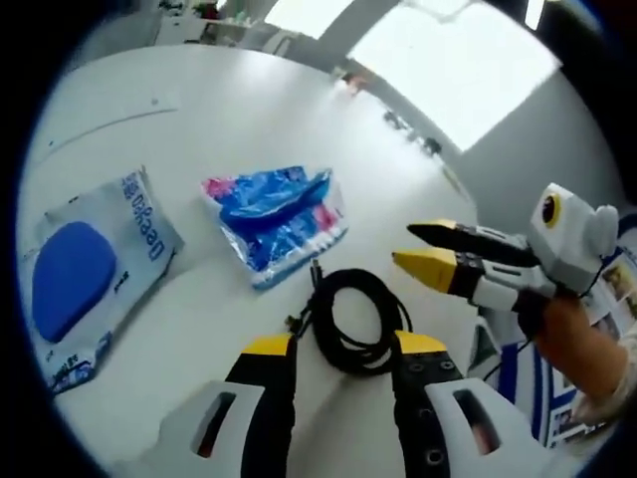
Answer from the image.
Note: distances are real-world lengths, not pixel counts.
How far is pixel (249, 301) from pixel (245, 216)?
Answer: 0.064 metres
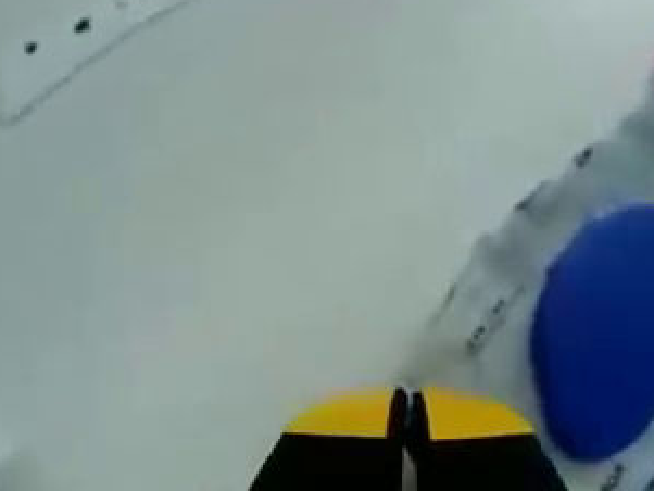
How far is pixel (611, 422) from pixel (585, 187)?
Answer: 0.086 metres
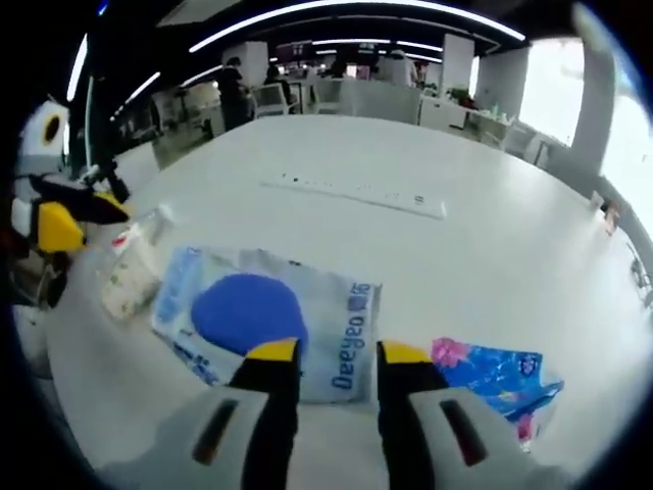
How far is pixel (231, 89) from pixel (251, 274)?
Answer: 3.599 metres
